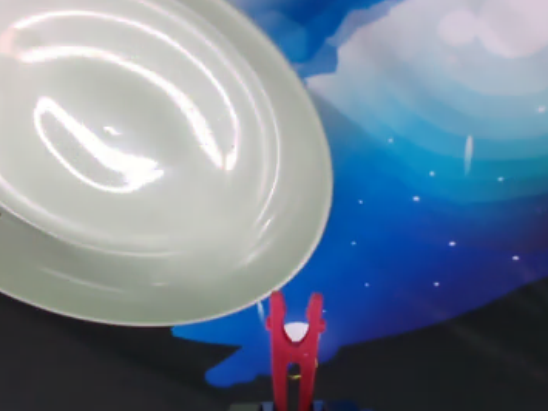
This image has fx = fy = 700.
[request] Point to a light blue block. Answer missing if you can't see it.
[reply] missing
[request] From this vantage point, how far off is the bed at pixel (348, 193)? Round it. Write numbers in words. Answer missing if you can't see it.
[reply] missing
[request] Which object, the spot at (335, 353) or the spot at (178, 16), has more distance to the camera?
[reply] The spot at (335, 353).
[request] How far does the camera sit from the pale green plate at pixel (76, 132)? Round it. Write numbers in words. Answer missing if you can't see it.
[reply] Thirty-one centimetres.
